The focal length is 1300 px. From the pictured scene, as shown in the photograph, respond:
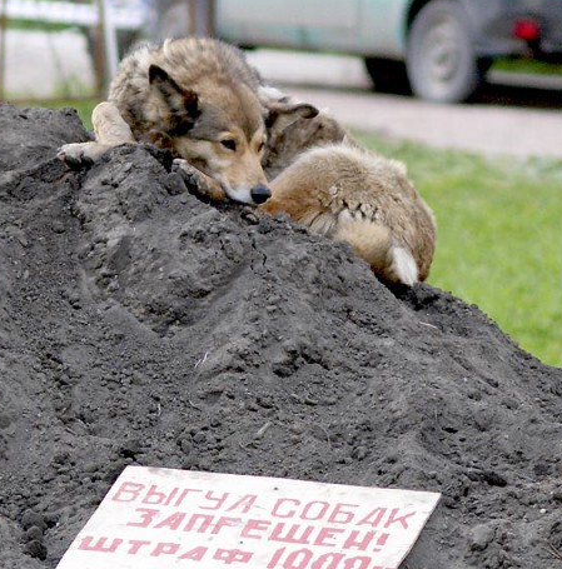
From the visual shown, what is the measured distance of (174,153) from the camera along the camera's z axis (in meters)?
6.35

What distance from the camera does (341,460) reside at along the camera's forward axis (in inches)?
183

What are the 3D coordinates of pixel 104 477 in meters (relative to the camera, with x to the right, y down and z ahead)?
(-0.63, 0.69, 4.63)

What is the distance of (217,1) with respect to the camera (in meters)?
14.8

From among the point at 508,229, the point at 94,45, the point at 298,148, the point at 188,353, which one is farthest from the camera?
the point at 94,45

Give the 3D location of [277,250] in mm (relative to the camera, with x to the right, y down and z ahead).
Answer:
(-16, -143, 5478)

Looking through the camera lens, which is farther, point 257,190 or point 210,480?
point 257,190

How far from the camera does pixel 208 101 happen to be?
20.7 ft

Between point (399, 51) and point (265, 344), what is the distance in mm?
11821

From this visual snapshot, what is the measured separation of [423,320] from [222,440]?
1478 mm

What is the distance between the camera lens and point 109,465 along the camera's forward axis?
465 cm

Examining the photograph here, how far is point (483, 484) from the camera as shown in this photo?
460cm

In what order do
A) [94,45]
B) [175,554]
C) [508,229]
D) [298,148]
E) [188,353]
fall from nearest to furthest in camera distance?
[175,554]
[188,353]
[298,148]
[508,229]
[94,45]

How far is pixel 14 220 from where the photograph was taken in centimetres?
559

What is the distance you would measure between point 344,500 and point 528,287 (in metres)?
5.65

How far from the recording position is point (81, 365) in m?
5.09

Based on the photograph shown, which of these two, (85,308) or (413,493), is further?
(85,308)

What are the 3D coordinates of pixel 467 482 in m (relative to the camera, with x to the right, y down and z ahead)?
(0.66, 0.70, 4.57)

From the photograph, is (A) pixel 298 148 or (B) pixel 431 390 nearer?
(B) pixel 431 390

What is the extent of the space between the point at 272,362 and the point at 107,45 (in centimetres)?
965

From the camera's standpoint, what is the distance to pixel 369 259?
6182 millimetres

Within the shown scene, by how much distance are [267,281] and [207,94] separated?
145 centimetres

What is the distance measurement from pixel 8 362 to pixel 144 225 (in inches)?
34.2
